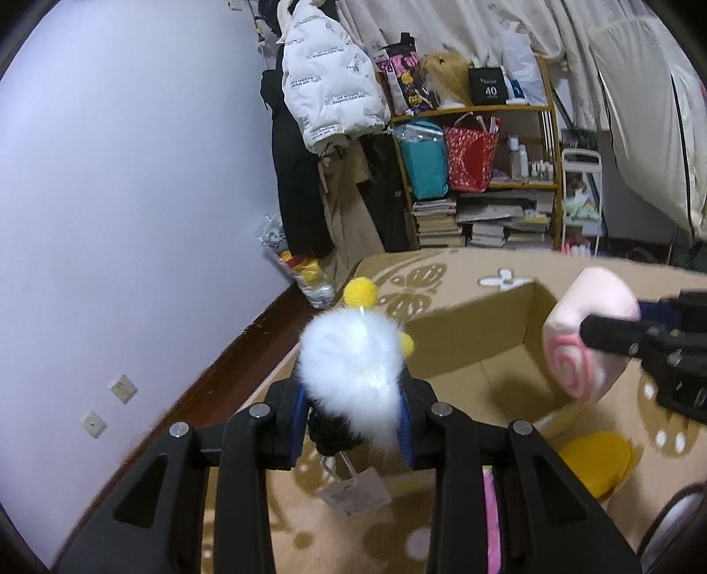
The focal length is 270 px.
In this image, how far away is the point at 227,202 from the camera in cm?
101.3

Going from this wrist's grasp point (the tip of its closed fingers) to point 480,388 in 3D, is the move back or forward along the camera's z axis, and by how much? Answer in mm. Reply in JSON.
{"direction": "forward", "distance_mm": 153}

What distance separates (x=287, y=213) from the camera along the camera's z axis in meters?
1.05

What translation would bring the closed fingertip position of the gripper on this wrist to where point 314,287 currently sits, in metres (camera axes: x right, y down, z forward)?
(-0.162, -0.038, 1.122)

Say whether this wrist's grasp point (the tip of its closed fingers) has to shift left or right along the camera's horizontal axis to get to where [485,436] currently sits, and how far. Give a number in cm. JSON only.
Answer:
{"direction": "right", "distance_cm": 4.2}

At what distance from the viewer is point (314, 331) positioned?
0.11m

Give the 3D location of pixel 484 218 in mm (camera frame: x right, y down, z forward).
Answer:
(570, -298, 1035)

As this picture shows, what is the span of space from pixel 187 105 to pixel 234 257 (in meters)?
0.70

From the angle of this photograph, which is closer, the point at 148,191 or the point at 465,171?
the point at 148,191

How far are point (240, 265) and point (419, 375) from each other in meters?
0.99

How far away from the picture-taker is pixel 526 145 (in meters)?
0.92

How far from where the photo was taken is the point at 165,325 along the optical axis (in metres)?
0.83

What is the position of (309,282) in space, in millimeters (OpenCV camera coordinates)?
(-183, -27, 1236)

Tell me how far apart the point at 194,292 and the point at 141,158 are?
565 mm

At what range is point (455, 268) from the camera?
20.60 inches

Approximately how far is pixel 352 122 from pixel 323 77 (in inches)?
7.88

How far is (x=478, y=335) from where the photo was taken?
28.5 cm

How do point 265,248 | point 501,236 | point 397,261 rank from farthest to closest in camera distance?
point 265,248
point 501,236
point 397,261

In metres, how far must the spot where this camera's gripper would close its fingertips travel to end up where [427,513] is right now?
0.20

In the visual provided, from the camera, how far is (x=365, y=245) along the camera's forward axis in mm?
1206

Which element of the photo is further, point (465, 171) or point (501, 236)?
point (501, 236)

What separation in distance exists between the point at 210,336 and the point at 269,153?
34.47 inches

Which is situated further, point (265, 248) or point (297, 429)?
point (265, 248)

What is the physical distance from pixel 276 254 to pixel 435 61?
1.08m

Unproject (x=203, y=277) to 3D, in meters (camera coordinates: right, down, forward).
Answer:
(-0.578, -0.041, 0.965)

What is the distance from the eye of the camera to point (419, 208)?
1097 millimetres

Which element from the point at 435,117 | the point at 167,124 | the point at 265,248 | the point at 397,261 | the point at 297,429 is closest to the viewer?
the point at 297,429
